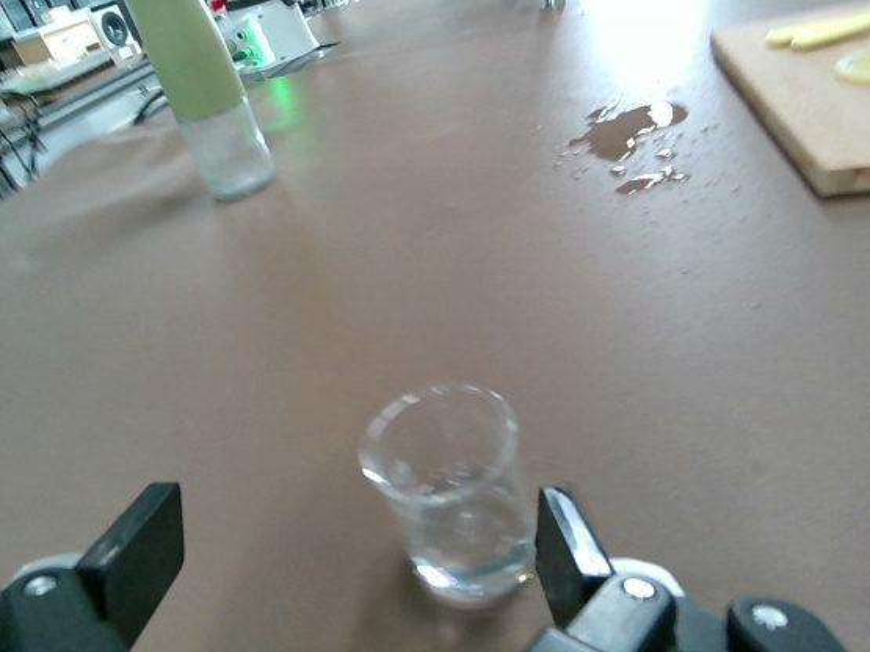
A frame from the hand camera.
What is the forward (approach-axis) distance from the jaw tips to the cup at (438, 452)? Use a full sentence. The approach-axis offset between the TCP and the cup at (438, 452) is 0.079 m.
I'm aiming for the cup at (438, 452): left or right from here? Use a full sentence. To bring the tool in line with the cup at (438, 452), nudge it right.
